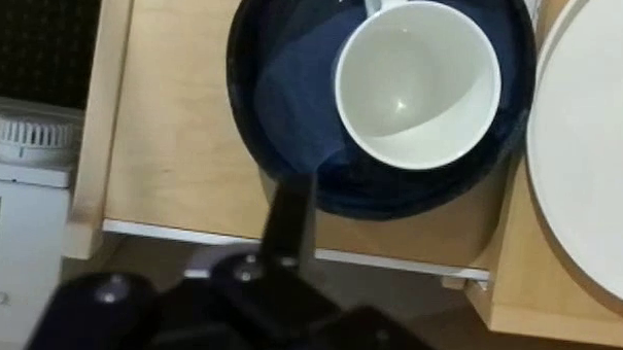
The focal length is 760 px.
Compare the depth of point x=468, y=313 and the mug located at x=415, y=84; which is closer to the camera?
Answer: The nearer one is the mug located at x=415, y=84.
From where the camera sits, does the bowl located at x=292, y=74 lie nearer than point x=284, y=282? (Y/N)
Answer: N
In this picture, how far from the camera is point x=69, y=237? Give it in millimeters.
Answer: 519 mm from the camera.
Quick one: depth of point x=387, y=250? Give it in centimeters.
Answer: The depth is 51.9 cm.
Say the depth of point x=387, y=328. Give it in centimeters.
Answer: 9.5 cm.
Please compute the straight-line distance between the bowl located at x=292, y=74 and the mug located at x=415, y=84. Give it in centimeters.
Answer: I get 8.4 cm.
